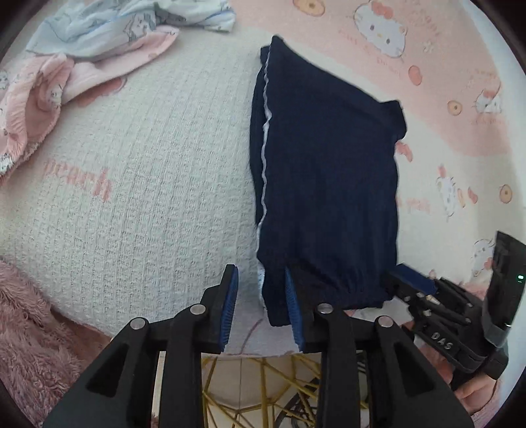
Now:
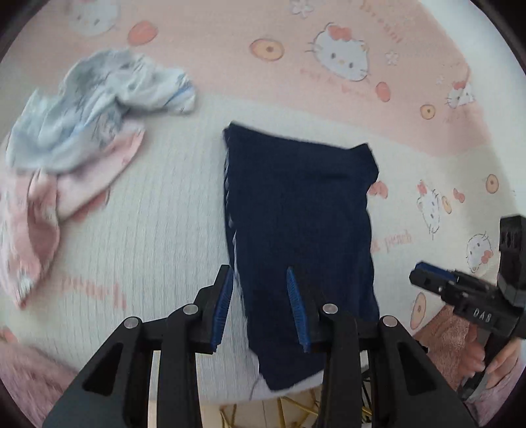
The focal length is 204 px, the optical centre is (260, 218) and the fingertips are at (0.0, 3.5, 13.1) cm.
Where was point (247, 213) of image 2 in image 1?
[276, 126]
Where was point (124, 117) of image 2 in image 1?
[159, 24]
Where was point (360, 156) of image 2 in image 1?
[391, 111]
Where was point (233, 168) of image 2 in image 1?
[269, 78]
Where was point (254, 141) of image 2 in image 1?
[293, 63]
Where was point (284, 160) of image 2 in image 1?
[321, 88]
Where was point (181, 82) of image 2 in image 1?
[224, 6]
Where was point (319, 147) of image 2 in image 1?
[353, 89]
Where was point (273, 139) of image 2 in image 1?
[312, 67]
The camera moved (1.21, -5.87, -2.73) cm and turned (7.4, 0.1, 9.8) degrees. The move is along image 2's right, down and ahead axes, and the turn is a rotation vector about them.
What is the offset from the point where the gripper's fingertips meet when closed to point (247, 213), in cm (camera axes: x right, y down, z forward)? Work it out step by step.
In image 1: (276, 126)
Lens distortion: too large to triangulate
Depth ≈ 18.9 cm
Right of the camera = (x - centre x) · depth / focal length = (247 - 260) · 18.9 / 204 = -1.2 cm
Down from the camera = (y - centre y) · depth / focal length = (213 - 218) · 18.9 / 204 = -0.5 cm
Offset = (right, down, depth) - fingertips = (-1.2, -0.5, 18.9) - (0.0, 3.5, 13.1) = (-1.2, -4.0, 5.8) cm
Would closing now pinch that exact spot? no
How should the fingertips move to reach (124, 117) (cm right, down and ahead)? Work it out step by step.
In image 1: (159, 24)
Lens distortion: too large to triangulate
Depth ≈ 18.4 cm
Right of the camera ≈ -16.5 cm
Down from the camera ≈ -12.3 cm
Offset = (right, down, depth) - fingertips = (-16.5, -12.3, 18.4) - (0.0, 3.5, 13.1) = (-16.5, -15.8, 5.3) cm
Would closing now pinch that exact spot? no
